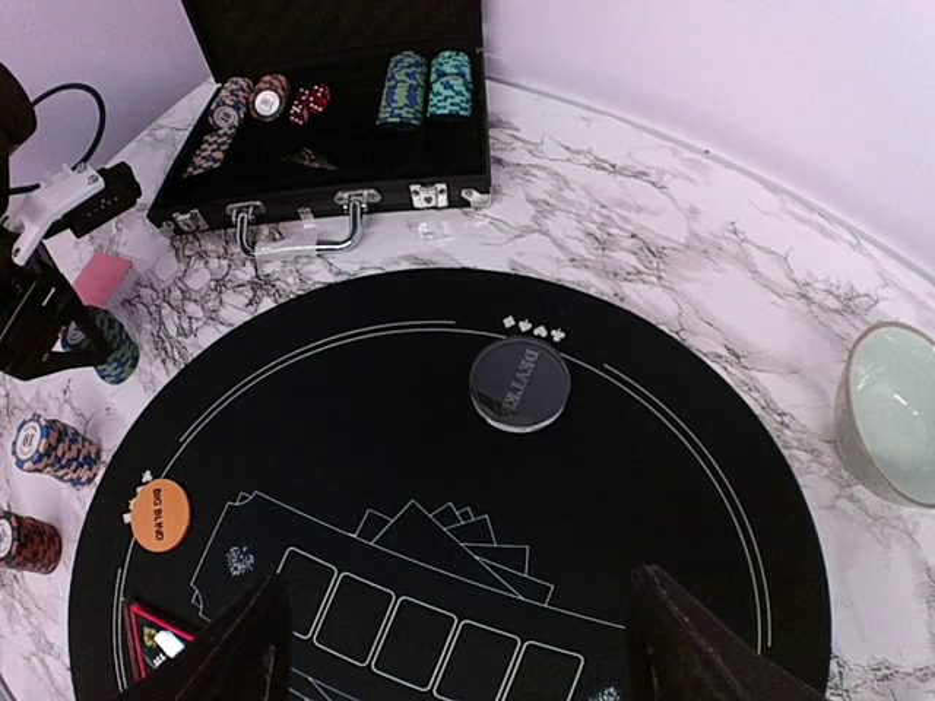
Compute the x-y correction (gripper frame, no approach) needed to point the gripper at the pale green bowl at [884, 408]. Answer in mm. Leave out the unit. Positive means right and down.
278, 55
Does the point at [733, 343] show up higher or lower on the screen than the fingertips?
higher
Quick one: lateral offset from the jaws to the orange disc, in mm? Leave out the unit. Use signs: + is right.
-189
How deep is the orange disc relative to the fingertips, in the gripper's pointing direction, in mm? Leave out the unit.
137
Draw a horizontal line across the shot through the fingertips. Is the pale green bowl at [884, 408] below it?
no
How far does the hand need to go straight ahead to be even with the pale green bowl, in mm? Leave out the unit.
139
